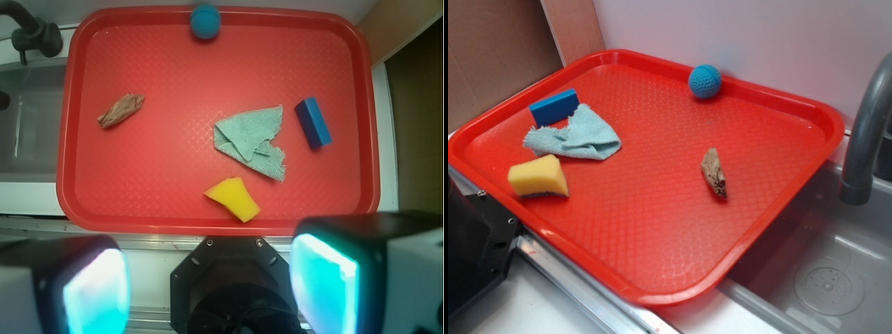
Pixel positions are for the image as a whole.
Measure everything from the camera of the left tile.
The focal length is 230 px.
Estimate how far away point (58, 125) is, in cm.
29.3
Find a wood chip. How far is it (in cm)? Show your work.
Location: (120, 109)
Edge pixels: (101, 126), (141, 94)
Size in the image = √((141 − 101)² + (126 − 94)²) = 51 px
Physical size ≈ 6.4 cm
Depth = focal length × physical size ÷ size in the image = 230 × 6.4 ÷ 51 = 28.9 cm
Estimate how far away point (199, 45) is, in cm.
30.1
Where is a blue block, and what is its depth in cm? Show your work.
Location: (313, 122)
Edge pixels: (303, 100), (322, 146)
Size in the image = √((322 − 303)² + (146 − 100)²) = 50 px
Physical size ≈ 6.0 cm
Depth = focal length × physical size ÷ size in the image = 230 × 6.0 ÷ 50 = 27.6 cm
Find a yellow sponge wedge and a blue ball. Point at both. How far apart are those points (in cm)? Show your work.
Yellow sponge wedge: at (233, 198), depth ≈ 25.7 cm
Blue ball: at (206, 20), depth ≈ 27.6 cm
Offset across the image ≈ 22.0 cm
Depth offset = 27.6 − 25.7 = 1.9 cm
Straight-line distance = √(offset across the image² + depth offset²) = √(22.0² + 1.9²) = 22.1 cm
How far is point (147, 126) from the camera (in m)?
0.292
